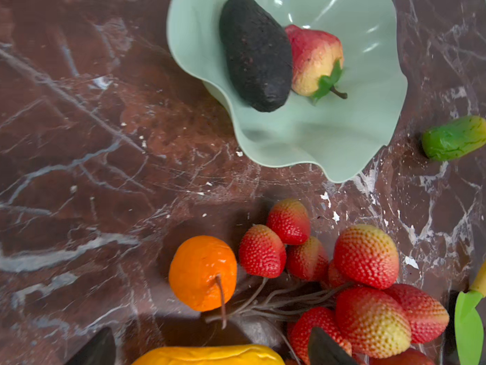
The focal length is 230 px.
**Question:** If the red strawberry at 426,311 and the wrinkled round orange at 204,258 swapped places, on which side of the red strawberry at 426,311 would the wrinkled round orange at 204,258 then be in the image, left or right?
**Answer:** Right.

**Question:** Putting the red strawberry at 426,311 into the spot the rough dark avocado currently occupies means moving it which way in the image, left or right?
**Answer:** Left.

**Question:** If the photo is cropped starting at the upper edge, would the red strawberry at 426,311 be removed before the rough dark avocado?
**Answer:** No.

